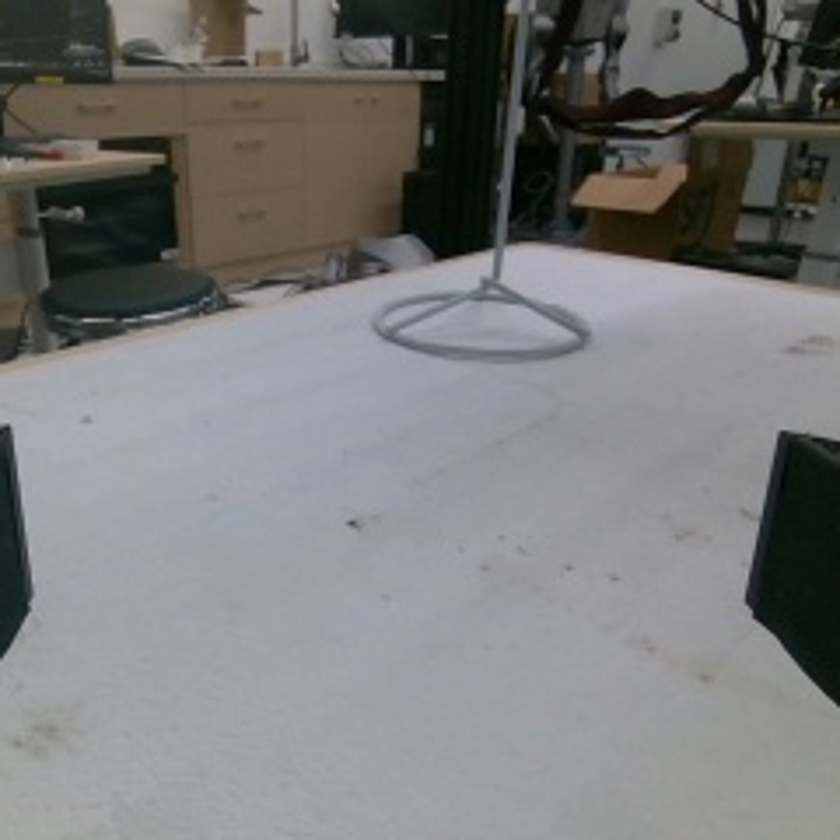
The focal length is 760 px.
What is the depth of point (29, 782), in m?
0.178
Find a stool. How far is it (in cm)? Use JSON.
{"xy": [106, 302], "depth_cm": 130.2}
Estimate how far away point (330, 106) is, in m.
3.198
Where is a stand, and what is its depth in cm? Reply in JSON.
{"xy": [516, 355], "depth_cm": 43.8}
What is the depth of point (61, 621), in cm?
23.1
